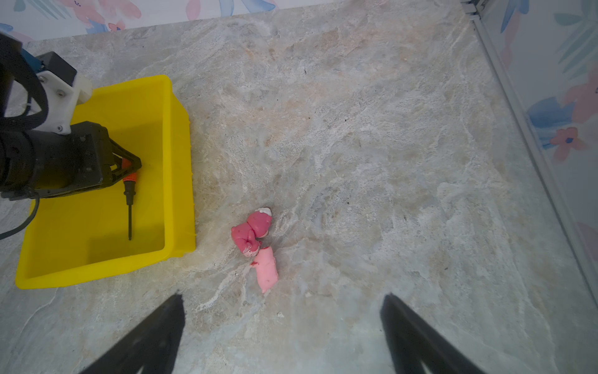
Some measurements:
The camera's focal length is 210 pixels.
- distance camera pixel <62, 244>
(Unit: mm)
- 272 mm
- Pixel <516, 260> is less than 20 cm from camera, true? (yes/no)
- no
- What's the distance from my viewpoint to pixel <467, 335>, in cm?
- 24.3 cm
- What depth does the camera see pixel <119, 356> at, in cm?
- 6.2 cm
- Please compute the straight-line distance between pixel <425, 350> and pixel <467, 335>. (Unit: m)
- 0.268 m
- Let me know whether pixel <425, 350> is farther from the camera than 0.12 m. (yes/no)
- no
